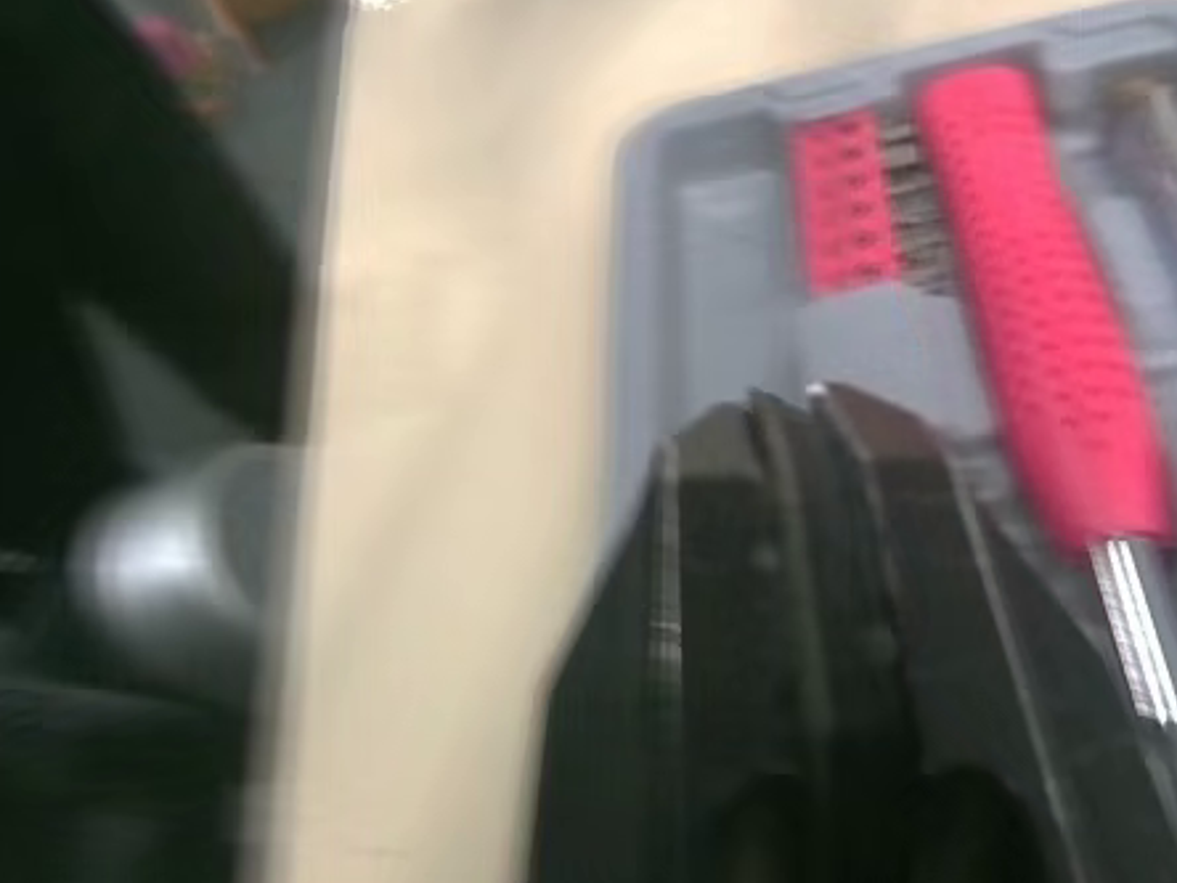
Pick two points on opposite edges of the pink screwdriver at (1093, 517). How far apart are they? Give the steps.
Real size ≈ 1.6 cm
Opposite edges: (1050, 531), (1167, 496)
Size in the image = √((1167 − 1050)² + (531 − 496)²) = 122 px
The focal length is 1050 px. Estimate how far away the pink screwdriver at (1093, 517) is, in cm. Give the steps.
Distance from the camera = focal length × real size ÷ size in the image = 1050 × 1.6 ÷ 122 = 13.8 cm
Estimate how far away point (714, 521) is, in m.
0.071
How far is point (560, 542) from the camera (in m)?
0.165
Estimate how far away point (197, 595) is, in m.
0.341
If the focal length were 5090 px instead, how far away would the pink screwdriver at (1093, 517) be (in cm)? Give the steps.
Distance from the camera = focal length × real size ÷ size in the image = 5090 × 1.6 ÷ 122 = 66.8 cm
